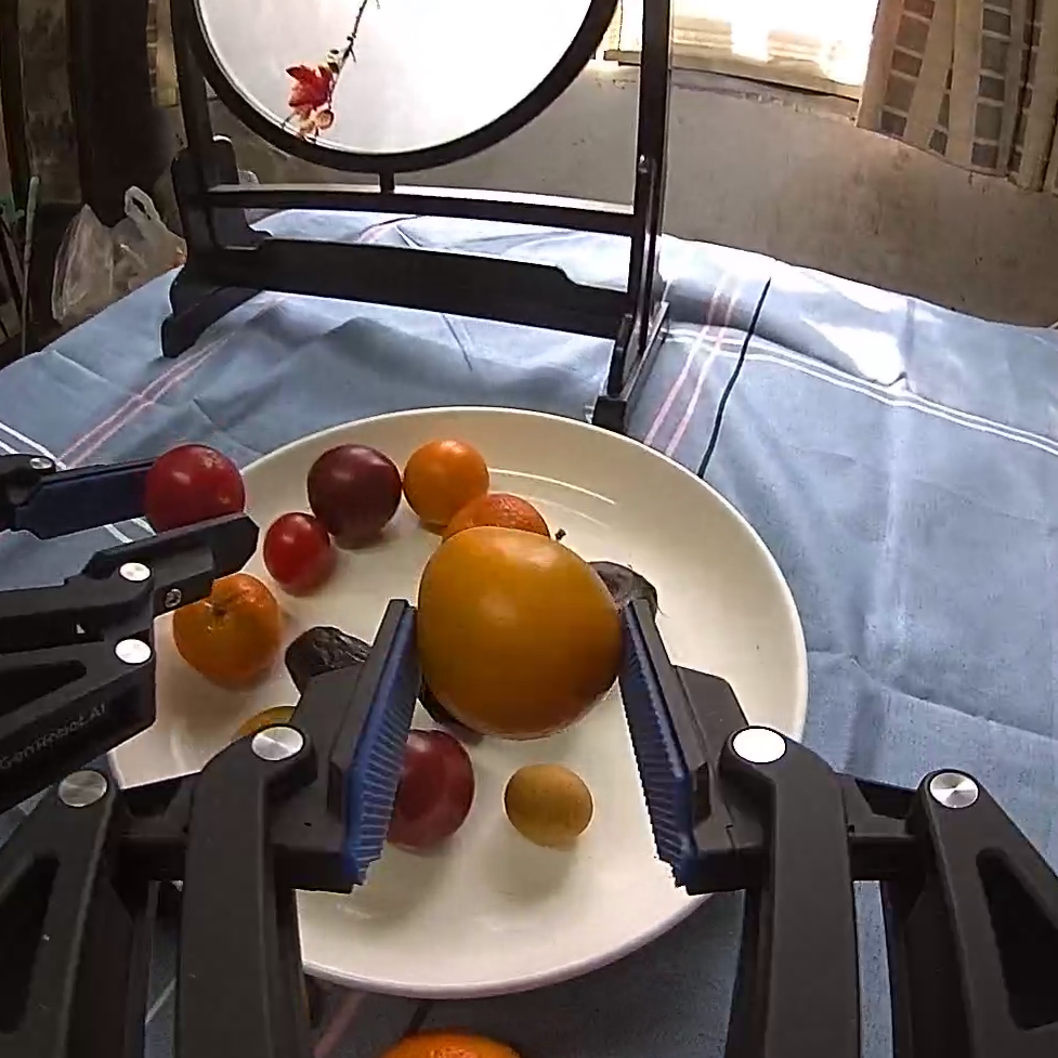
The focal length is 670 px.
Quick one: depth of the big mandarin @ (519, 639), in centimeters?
10.6
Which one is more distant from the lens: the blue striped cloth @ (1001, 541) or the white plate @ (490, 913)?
blue striped cloth
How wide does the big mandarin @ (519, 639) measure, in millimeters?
36
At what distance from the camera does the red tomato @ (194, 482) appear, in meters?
0.167
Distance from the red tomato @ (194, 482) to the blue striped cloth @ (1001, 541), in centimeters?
36.7
